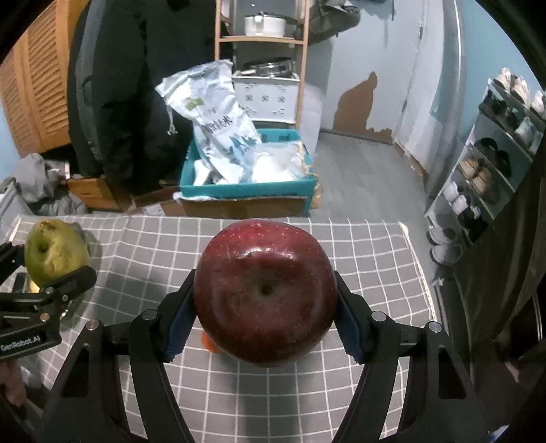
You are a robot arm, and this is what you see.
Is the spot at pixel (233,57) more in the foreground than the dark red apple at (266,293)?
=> No.
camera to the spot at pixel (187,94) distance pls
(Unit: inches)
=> 16.6 inches.
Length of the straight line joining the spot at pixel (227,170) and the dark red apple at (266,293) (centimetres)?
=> 50.3 centimetres.
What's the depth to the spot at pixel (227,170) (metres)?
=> 0.547 metres.
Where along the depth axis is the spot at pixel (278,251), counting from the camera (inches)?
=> 3.4 inches.
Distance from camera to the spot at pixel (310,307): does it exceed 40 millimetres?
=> Yes.
